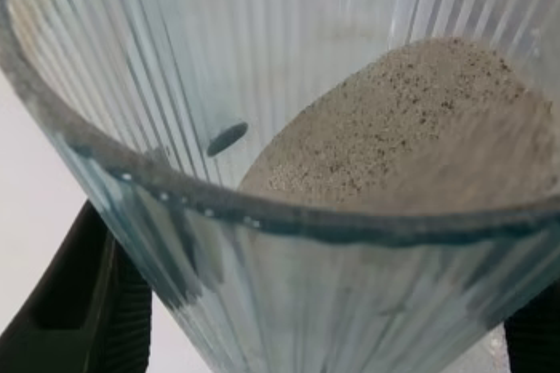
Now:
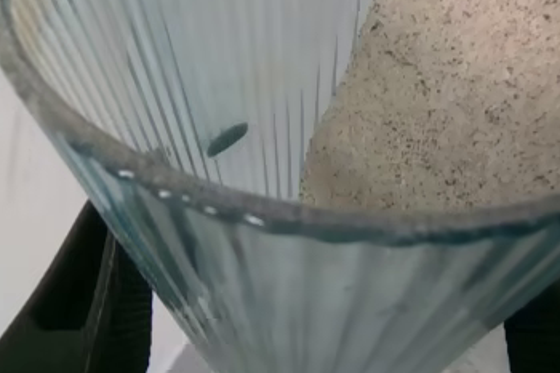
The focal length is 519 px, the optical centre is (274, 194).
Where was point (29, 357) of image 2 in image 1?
on the gripper
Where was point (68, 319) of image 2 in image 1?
on the gripper
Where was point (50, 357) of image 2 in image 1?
on the gripper
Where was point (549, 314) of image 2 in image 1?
on the gripper
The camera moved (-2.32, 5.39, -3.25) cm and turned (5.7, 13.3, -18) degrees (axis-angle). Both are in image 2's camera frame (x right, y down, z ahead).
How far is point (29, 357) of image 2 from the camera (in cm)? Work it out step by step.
Same point in image 1: it moves with the camera, so can't triangulate
Depth by eye ≈ 7.3 cm
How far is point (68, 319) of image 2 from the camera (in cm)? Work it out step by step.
Same point in image 1: it moves with the camera, so can't triangulate
Depth by eye ≈ 8.3 cm
